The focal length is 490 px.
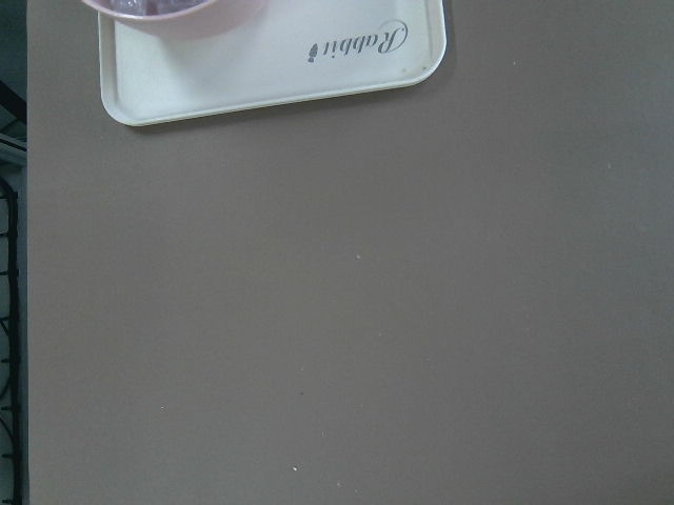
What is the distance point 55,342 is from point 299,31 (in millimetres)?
352

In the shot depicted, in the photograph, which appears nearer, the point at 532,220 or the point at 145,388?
the point at 532,220

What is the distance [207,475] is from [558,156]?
38.9 centimetres

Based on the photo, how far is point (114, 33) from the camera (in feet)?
1.48

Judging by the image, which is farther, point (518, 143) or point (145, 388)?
point (145, 388)

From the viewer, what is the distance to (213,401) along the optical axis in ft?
1.36

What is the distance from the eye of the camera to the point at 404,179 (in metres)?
0.41

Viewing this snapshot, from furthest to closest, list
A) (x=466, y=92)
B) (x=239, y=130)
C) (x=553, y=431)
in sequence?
(x=239, y=130), (x=466, y=92), (x=553, y=431)

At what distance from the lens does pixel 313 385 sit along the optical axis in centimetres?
40.5

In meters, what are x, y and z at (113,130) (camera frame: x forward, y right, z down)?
(0.449, -0.206, -0.114)

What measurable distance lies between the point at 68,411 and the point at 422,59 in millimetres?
433

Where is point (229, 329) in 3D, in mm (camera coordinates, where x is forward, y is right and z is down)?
(418, -93, 64)

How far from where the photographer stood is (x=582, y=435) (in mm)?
372

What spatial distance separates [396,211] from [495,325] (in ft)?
0.40

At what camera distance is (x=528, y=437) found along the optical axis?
0.38 meters

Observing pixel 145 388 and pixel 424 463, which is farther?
pixel 145 388

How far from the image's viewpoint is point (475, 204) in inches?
15.64

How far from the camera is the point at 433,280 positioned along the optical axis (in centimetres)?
39.7

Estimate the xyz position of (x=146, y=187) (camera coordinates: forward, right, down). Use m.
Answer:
(0.440, -0.171, -0.061)

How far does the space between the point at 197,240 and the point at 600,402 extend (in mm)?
351

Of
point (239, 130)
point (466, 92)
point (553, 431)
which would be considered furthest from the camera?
point (239, 130)

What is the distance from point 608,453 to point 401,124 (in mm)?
303

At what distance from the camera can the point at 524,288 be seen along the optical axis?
38.7 centimetres
